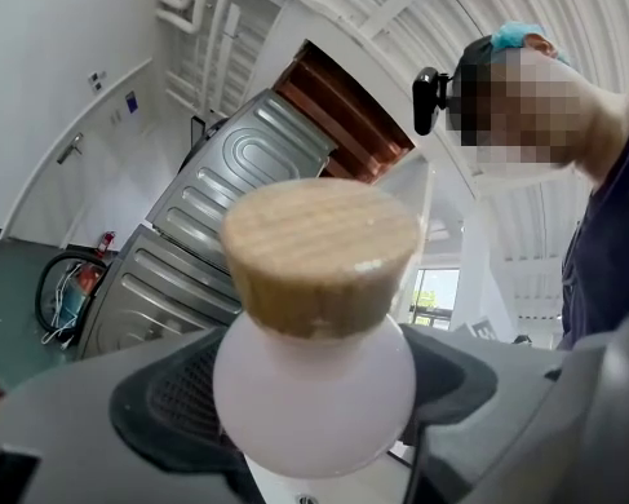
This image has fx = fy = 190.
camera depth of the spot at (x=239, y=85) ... 1.6 m
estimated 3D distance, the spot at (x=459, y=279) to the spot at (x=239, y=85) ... 3.0 m
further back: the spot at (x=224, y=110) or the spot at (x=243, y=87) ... the spot at (x=224, y=110)
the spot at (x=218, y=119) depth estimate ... 1.9 m
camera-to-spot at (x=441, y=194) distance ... 1.7 m
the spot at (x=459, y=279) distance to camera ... 1.6 m
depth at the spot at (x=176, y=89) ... 1.6 m
